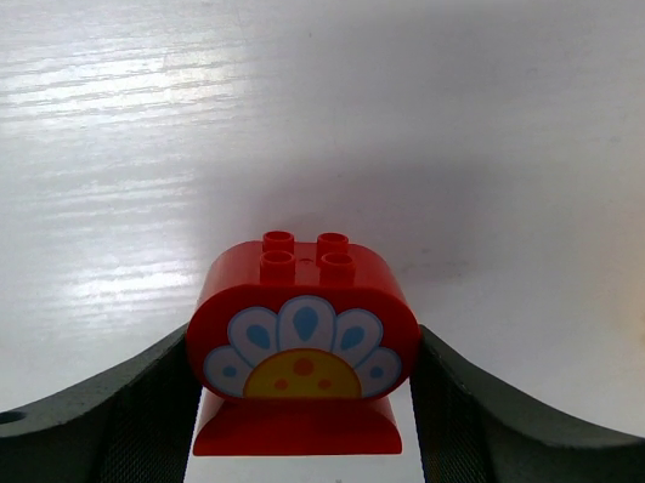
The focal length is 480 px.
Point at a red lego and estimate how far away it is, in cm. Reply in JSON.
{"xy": [301, 337], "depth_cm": 11.8}
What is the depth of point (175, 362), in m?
0.116
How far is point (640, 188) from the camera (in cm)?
18.9
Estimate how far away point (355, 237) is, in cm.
18.6
